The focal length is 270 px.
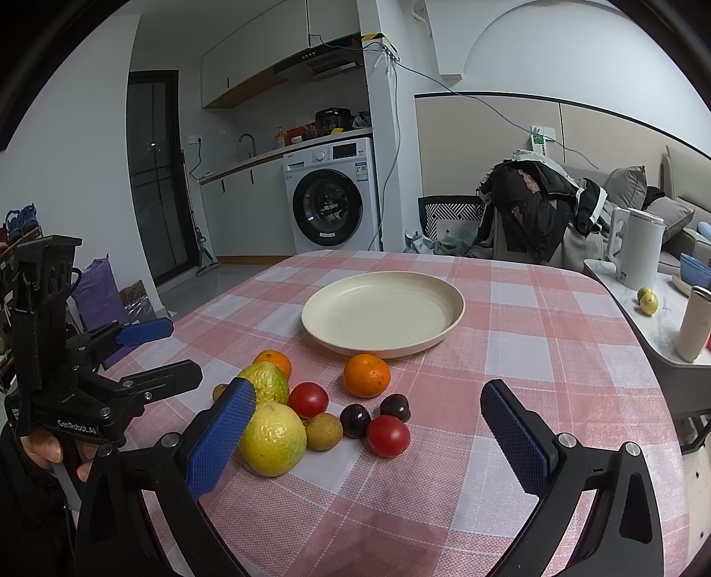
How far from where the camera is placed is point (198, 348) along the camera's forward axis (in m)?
0.32

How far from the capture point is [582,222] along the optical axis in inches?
34.07

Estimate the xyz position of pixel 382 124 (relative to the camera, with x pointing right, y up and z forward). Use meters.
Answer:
(0.068, 0.978, 1.212)

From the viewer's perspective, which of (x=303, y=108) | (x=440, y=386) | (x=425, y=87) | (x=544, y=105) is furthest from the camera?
(x=303, y=108)

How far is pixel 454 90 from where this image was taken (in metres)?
1.34

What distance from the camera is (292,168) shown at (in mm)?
1497

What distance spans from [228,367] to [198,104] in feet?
9.23

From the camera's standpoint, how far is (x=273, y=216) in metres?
1.87

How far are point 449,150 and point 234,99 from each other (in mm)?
2022

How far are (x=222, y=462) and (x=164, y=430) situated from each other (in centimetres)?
20.3

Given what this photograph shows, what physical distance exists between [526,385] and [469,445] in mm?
87

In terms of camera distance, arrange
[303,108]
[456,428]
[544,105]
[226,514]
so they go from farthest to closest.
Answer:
[303,108], [544,105], [456,428], [226,514]

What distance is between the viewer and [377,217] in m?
1.48

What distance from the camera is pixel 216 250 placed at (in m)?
2.35

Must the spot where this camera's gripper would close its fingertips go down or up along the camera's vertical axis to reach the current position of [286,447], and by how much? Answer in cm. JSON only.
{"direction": "down", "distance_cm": 5.0}

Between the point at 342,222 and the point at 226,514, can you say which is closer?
the point at 226,514

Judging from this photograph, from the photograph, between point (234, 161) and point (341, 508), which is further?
point (234, 161)

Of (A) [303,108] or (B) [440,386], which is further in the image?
(A) [303,108]

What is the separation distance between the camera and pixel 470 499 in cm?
13.4

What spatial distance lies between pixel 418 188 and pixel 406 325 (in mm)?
1626

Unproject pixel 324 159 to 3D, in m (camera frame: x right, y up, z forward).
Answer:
(-0.258, 0.855, 1.392)

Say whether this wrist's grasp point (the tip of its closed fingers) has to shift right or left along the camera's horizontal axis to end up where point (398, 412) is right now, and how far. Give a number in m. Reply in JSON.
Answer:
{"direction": "right", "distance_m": 0.021}

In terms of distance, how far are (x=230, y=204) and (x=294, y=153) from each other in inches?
35.87

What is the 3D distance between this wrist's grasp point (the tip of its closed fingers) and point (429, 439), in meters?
0.09

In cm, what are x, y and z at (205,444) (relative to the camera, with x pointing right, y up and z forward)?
(-5.0, -4.1, 6.4)

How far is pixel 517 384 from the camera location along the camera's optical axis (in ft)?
0.71

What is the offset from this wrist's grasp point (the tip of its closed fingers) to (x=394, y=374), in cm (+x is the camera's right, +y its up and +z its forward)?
(2.2, -2.7, 12.3)
